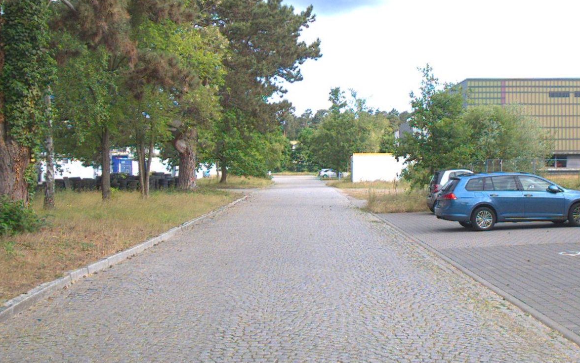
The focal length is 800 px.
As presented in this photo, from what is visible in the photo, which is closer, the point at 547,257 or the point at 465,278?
the point at 465,278

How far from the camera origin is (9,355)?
7.13 meters

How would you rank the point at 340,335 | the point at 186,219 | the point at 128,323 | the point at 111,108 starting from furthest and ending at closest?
the point at 111,108 > the point at 186,219 > the point at 128,323 > the point at 340,335

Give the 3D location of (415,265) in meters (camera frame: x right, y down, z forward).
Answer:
(2.14, 1.37, 13.54)

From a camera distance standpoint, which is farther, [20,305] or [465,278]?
[465,278]

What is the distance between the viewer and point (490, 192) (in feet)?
69.2

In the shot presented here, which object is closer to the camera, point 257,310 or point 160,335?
point 160,335

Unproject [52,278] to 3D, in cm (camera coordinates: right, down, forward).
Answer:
(-334, 130, 1134)

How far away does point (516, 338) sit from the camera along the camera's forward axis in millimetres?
7710

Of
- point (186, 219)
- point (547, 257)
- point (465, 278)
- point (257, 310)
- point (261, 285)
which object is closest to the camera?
point (257, 310)

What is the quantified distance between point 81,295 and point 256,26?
26.4 metres

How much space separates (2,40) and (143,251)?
4842 millimetres

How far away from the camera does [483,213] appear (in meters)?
21.0

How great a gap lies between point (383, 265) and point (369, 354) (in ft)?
22.5

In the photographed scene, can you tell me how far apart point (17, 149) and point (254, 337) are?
9570 millimetres

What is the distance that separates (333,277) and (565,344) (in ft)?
15.4

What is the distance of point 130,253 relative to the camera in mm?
15548

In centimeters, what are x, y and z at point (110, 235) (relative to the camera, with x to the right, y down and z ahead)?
(-377, 108, 1689)

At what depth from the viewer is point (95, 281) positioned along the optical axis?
11.8 m

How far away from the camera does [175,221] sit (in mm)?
22727

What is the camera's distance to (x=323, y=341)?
24.3 feet

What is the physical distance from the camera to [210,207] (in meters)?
31.7

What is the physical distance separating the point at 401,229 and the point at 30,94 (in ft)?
36.9
